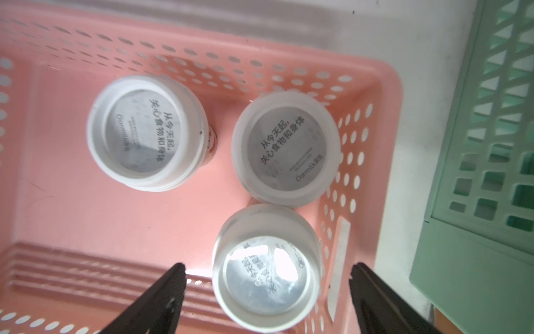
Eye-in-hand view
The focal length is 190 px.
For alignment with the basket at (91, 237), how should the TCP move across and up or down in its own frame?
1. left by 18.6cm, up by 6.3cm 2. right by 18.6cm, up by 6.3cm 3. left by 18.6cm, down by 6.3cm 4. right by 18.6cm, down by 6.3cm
3
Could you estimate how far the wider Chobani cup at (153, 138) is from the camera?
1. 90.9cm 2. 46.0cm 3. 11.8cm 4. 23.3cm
3
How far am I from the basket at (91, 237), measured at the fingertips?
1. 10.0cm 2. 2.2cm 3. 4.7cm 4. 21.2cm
4
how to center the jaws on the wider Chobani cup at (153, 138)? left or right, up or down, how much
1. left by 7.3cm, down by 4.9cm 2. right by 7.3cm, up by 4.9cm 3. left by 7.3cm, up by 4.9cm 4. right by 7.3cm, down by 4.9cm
3
